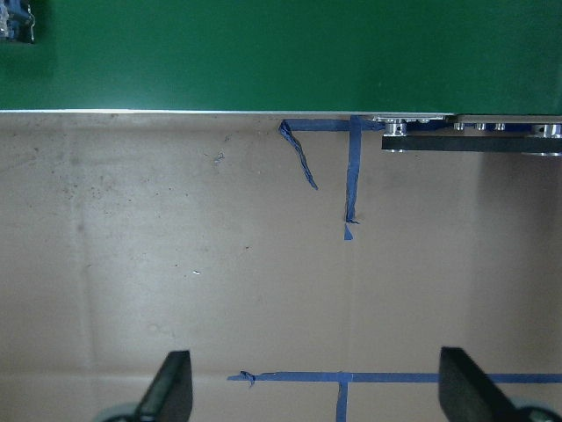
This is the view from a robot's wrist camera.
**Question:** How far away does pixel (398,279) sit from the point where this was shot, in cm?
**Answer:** 38.0 cm.

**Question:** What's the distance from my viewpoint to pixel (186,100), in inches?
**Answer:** 11.1 in.

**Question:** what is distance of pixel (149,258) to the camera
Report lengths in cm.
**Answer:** 37.8 cm.

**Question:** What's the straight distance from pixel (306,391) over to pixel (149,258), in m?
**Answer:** 0.201 m.

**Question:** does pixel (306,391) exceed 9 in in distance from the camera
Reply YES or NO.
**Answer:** YES.

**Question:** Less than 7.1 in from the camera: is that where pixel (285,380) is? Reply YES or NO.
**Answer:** NO.

